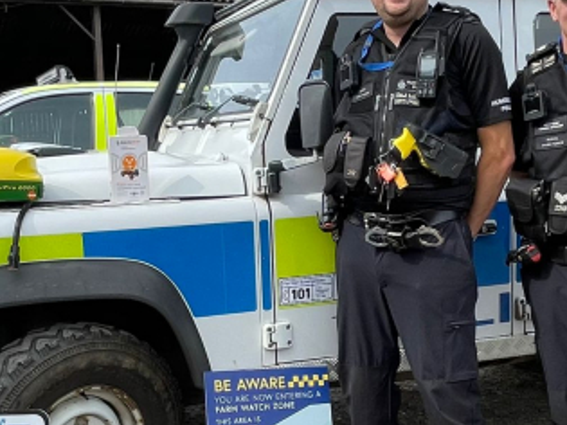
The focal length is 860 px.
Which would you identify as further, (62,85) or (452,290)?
(62,85)

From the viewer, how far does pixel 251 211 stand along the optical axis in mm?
3159

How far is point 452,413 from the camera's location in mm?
2897

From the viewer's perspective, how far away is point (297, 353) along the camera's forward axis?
10.7 ft

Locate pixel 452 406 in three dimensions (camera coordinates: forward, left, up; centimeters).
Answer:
(289, -56, -65)

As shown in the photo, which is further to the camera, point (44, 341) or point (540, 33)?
point (540, 33)

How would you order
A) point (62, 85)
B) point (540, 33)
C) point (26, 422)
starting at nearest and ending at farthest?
point (26, 422), point (540, 33), point (62, 85)

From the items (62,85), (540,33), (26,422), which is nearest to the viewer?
(26,422)

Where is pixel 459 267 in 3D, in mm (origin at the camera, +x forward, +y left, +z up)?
(2889, -582, -184)

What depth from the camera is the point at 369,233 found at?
2931 millimetres

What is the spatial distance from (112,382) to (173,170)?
0.81m

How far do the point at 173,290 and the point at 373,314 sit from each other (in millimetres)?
707

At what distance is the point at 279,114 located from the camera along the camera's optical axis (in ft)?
10.6

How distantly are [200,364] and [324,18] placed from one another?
138 cm

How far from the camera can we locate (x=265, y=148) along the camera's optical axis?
3.21 meters

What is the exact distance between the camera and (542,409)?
15.8ft

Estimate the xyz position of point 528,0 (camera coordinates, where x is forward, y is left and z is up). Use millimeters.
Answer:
(3615, -993, 858)

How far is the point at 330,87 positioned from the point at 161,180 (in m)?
0.70

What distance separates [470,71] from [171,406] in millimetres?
1585

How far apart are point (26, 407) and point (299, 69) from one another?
5.15 ft

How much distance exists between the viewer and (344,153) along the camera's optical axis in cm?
293

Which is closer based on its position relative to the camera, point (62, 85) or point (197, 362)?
point (197, 362)

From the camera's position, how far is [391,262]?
9.61 ft
